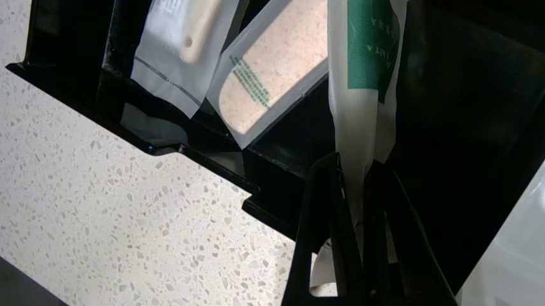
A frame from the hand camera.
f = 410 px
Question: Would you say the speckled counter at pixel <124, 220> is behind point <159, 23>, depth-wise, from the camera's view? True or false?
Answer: True

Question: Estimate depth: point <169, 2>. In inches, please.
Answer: ~7.4 inches

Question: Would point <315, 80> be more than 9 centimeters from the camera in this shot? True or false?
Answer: True

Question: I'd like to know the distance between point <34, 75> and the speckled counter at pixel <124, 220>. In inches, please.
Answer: ~4.1 inches

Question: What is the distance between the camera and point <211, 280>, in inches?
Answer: ~9.5 inches

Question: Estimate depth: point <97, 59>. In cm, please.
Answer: ~21.5 centimeters

